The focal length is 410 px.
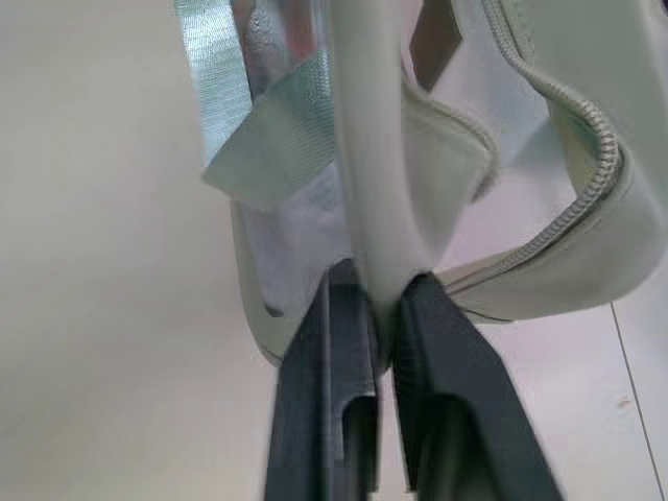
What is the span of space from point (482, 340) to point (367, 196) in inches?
1.21

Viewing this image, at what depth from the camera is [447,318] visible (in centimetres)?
6.7

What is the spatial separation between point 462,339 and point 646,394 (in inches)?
11.50

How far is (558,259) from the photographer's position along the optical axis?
0.095m

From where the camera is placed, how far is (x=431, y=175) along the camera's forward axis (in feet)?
0.319

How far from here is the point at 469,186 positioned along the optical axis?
0.328 ft

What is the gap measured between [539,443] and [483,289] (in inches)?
2.03

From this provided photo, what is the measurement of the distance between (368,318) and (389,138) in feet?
0.106

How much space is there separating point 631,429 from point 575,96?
0.871 feet

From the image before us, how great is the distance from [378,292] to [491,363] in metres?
0.022

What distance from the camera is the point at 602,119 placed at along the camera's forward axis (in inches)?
3.37

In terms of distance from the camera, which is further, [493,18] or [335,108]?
[493,18]

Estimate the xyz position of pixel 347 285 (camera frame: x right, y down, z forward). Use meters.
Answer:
(0.003, 0.006, 0.075)

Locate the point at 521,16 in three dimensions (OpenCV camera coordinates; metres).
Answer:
(0.049, -0.060, 0.104)

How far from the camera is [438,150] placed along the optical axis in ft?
0.320

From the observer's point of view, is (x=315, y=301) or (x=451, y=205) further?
(x=451, y=205)

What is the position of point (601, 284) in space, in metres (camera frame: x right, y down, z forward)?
(0.070, 0.009, 0.105)

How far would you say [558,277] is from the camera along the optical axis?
0.330 ft

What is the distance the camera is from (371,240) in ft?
0.241

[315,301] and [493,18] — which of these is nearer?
[315,301]

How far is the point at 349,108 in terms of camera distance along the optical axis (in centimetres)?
7.3
